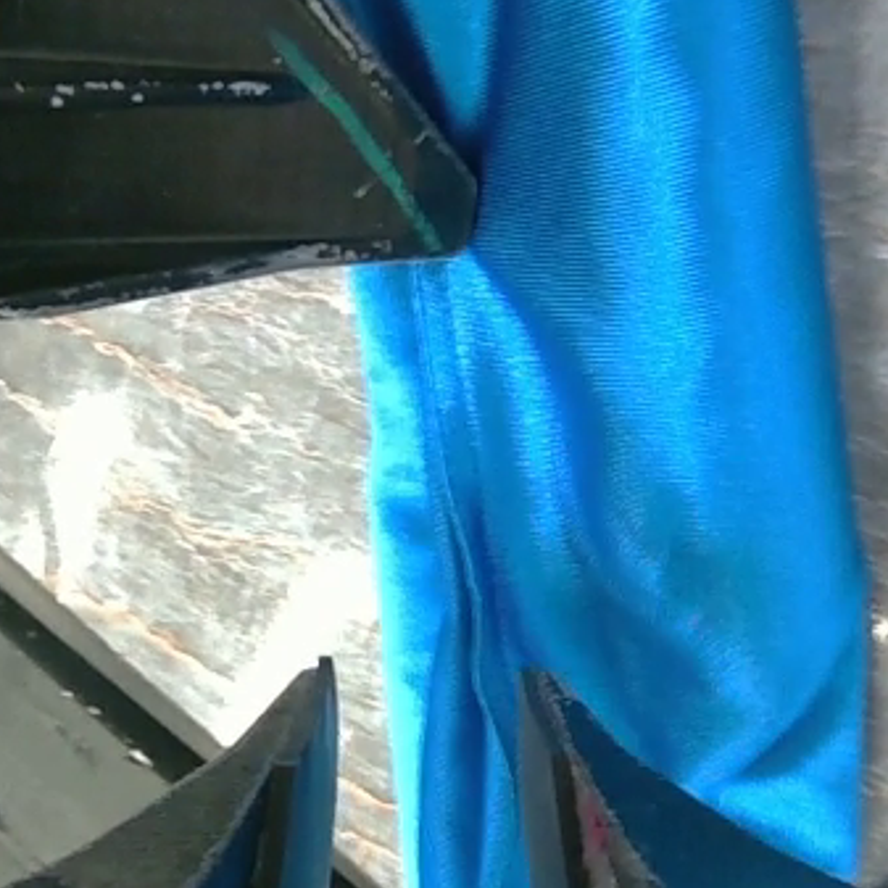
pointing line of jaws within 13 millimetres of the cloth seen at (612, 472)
no
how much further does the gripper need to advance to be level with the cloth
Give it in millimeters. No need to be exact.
34
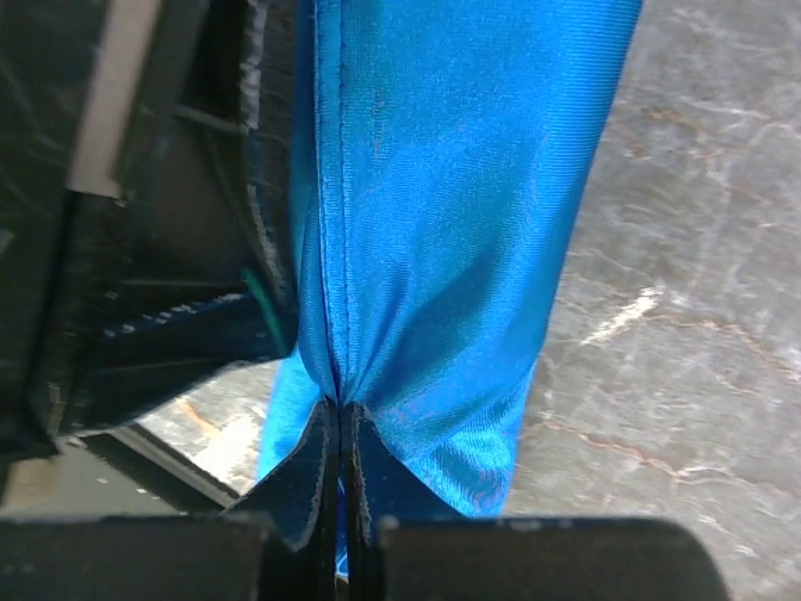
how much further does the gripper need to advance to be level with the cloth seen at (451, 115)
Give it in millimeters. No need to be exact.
53
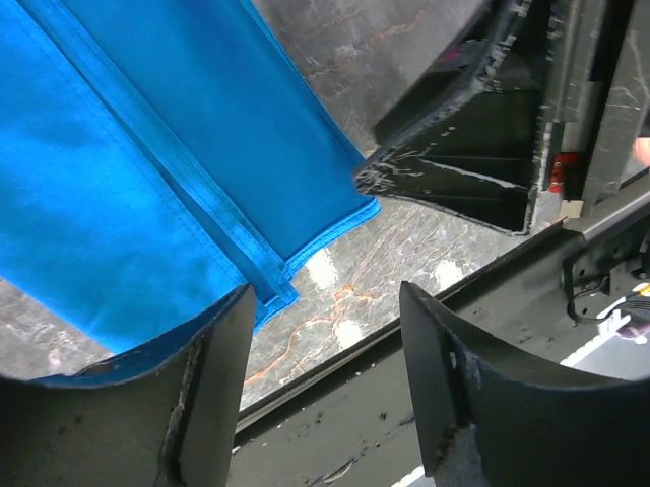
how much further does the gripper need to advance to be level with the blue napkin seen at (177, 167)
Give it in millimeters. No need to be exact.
61
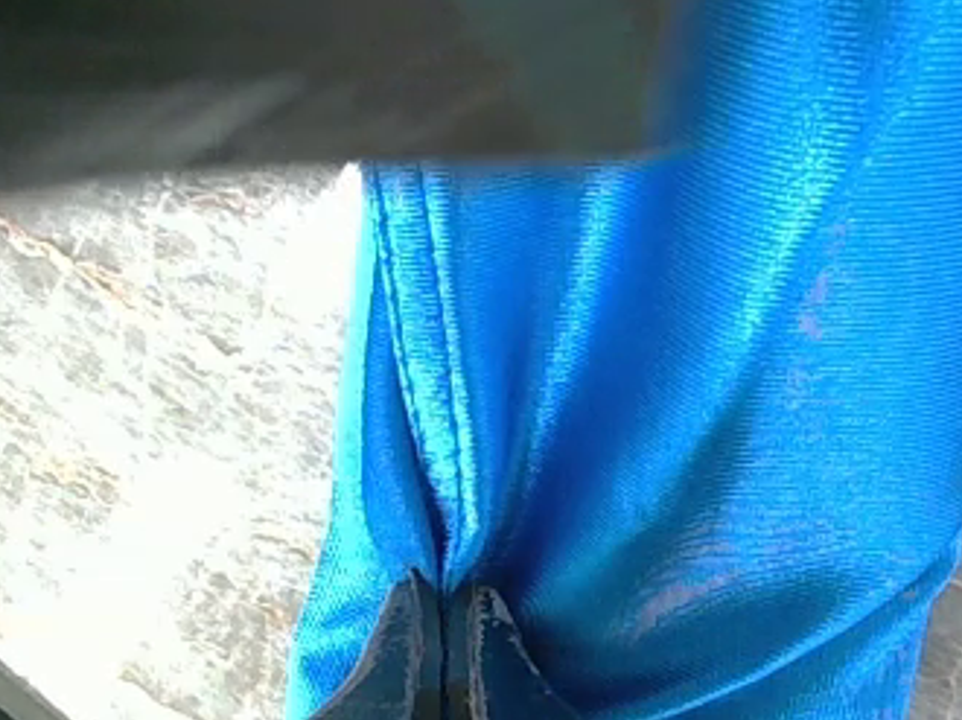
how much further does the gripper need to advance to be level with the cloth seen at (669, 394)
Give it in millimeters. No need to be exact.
10
